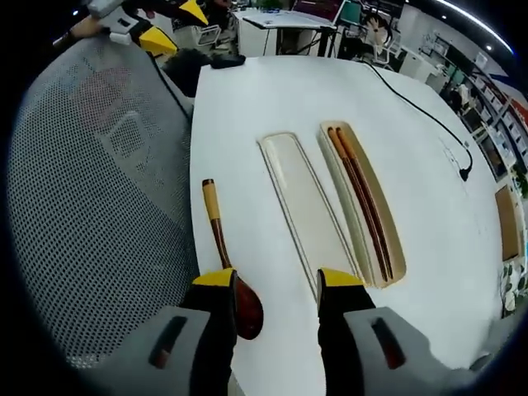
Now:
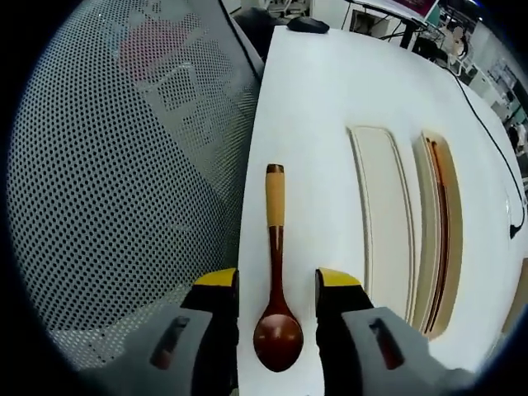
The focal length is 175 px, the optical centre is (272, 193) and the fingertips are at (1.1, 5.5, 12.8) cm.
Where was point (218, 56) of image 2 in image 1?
[155, 102]
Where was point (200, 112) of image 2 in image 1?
[150, 151]
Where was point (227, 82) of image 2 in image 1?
[166, 125]
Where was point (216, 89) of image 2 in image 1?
[159, 132]
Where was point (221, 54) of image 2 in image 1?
[158, 103]
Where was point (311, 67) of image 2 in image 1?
[230, 98]
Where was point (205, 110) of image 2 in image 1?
[154, 150]
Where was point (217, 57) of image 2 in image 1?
[154, 103]
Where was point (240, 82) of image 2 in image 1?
[176, 122]
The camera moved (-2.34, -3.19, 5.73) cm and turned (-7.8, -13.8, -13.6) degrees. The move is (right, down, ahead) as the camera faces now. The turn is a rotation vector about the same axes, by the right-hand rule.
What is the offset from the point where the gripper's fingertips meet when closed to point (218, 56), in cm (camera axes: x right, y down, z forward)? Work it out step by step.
Match in image 1: (155, 102)
Lens distortion: too large to triangulate
Depth by eye ≈ 14.8 cm
Right of the camera ≈ -6.3 cm
Down from the camera ≈ -15.7 cm
Offset = (right, down, depth) - fingertips = (-6.3, -15.7, 14.8) - (1.1, 5.5, 12.8) = (-7.4, -21.2, 2.0) cm
Between the fingers? no
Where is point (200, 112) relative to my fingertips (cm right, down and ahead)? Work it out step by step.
Match in image 1: (150, 151)
Lens distortion: too large to triangulate
Depth by eye ≈ 14.2 cm
Right of the camera ≈ -6.9 cm
Down from the camera ≈ -7.6 cm
Offset = (right, down, depth) - fingertips = (-6.9, -7.6, 14.2) - (1.1, 5.5, 12.8) = (-8.0, -13.1, 1.4) cm
Between the fingers? no
